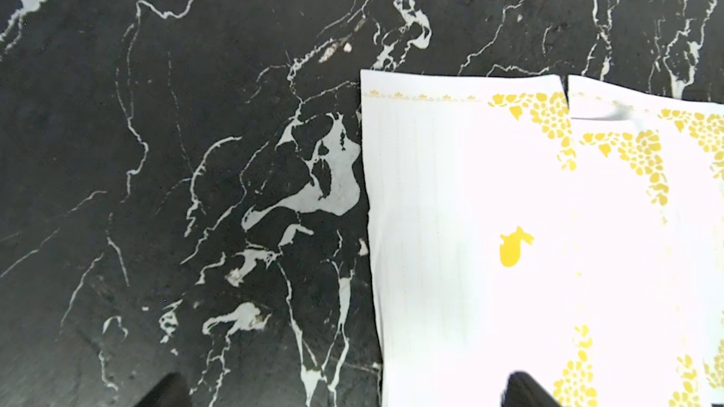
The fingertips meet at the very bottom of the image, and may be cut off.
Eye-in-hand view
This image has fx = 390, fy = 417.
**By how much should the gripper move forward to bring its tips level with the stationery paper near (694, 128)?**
Approx. 5.4 in.

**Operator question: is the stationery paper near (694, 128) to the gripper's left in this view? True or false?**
false

